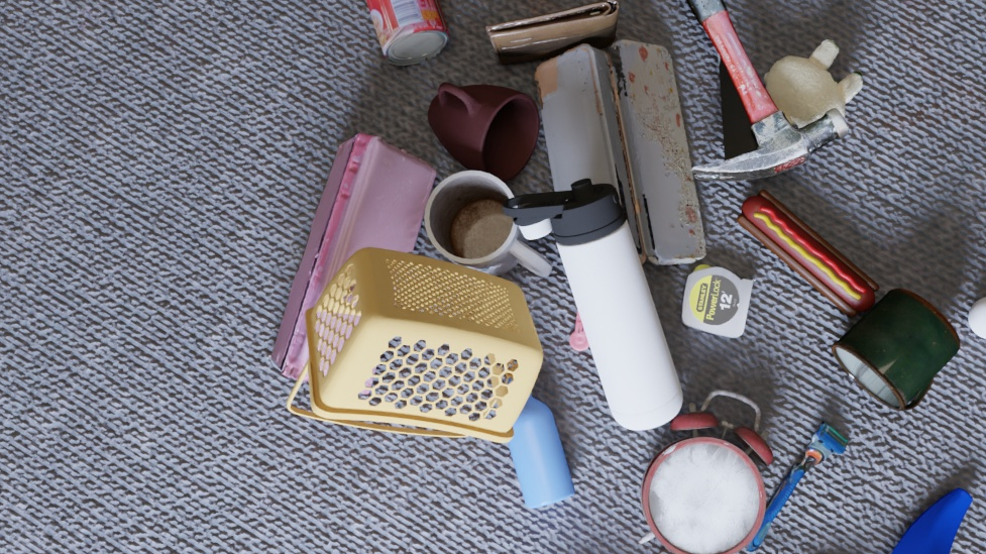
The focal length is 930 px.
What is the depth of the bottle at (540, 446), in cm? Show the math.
Opposite edges: (529, 397), (558, 502)
True size ≈ 10.1 cm
Size in the image = √((558 − 529)² + (502 − 397)²) = 109 px
Depth = focal length × true size / size in the image = 930 × 10.1 / 109 = 86.2 cm
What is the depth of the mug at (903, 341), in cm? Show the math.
Opposite edges: (936, 309), (862, 388)
True size ≈ 9.9 cm
Size in the image = √((936 − 862)² + (388 − 309)²) = 108 px
Depth = focal length × true size / size in the image = 930 × 9.9 / 108 = 85.2 cm
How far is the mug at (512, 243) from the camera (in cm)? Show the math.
Opposite edges: (432, 191), (550, 273)
True size ≈ 13.3 cm
Size in the image = √((550 − 432)² + (273 − 191)²) = 144 px
Depth = focal length × true size / size in the image = 930 × 13.3 / 144 = 85.9 cm
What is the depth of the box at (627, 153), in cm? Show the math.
Opposite edges: (619, 40), (662, 265)
True size ≈ 22.0 cm
Size in the image = √((662 − 619)² + (265 − 40)²) = 229 px
Depth = focal length × true size / size in the image = 930 × 22.0 / 229 = 89.3 cm
